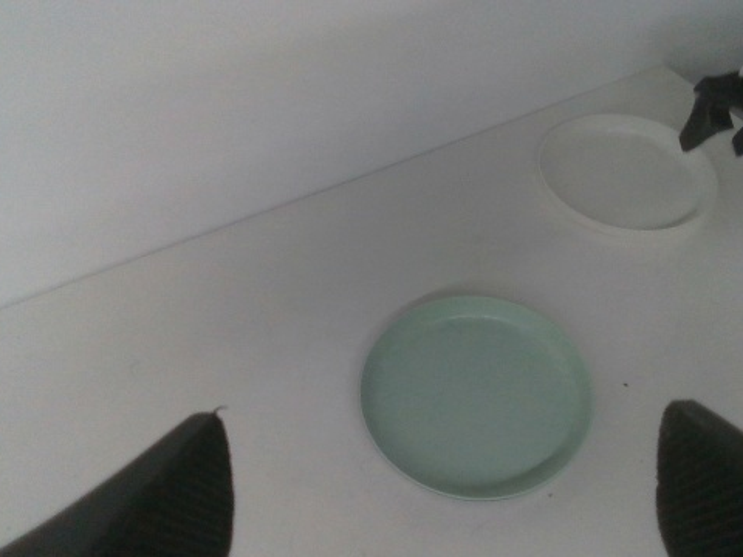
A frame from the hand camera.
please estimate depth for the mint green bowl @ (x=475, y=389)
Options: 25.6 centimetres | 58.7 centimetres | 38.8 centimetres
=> 58.7 centimetres
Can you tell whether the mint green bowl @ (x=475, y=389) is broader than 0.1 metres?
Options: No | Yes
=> Yes
